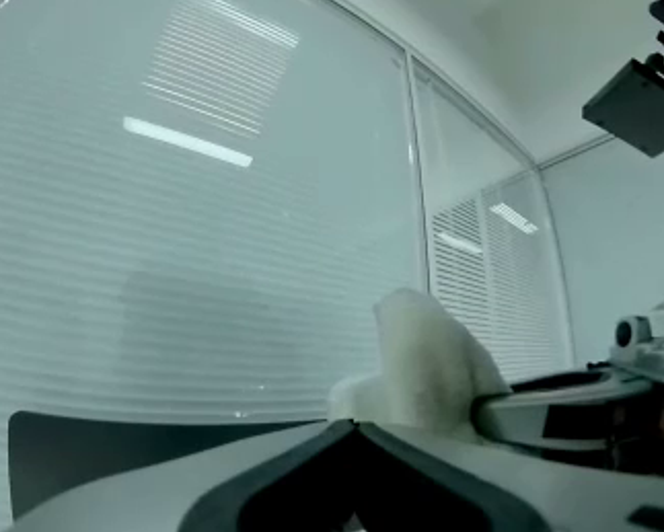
If I'm looking through this camera, how far away is point (x=83, y=282)?
A) 19.9 centimetres
B) 4.2 centimetres
C) 9.1 centimetres
D) 43.5 centimetres
D) 43.5 centimetres
Who's farther from the camera here, point (x=66, y=331) or point (x=477, y=111)?
A) point (x=66, y=331)
B) point (x=477, y=111)
B) point (x=477, y=111)
Of point (x=97, y=294) and point (x=547, y=356), is the latter farther from the camera?
A) No
B) Yes
B) Yes
How far does the camera sit from point (x=138, y=309)?
A) 79.3 centimetres
B) 132.1 centimetres
C) 47.6 centimetres
D) 28.5 centimetres
C) 47.6 centimetres
I'd like the distance from the camera to point (x=257, y=185).
A) 64.7 centimetres
B) 18.0 centimetres
C) 122.6 centimetres
D) 34.2 centimetres
A) 64.7 centimetres
